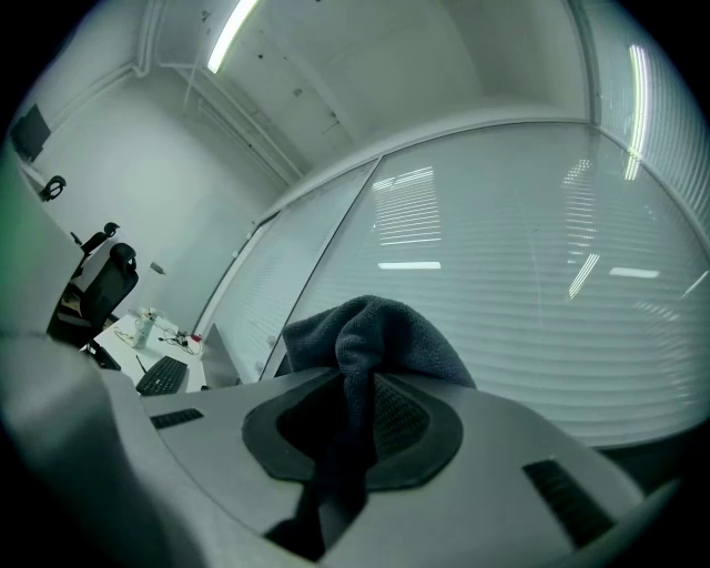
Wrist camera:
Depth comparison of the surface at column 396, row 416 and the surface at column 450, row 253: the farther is the surface at column 450, row 253.
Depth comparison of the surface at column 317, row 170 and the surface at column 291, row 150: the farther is the surface at column 291, row 150.
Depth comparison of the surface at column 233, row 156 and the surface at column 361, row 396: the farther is the surface at column 233, row 156.
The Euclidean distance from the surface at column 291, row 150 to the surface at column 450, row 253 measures 3.34 m.
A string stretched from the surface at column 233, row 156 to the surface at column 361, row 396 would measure 3.66 m.
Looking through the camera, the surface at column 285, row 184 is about 2.86 m away.
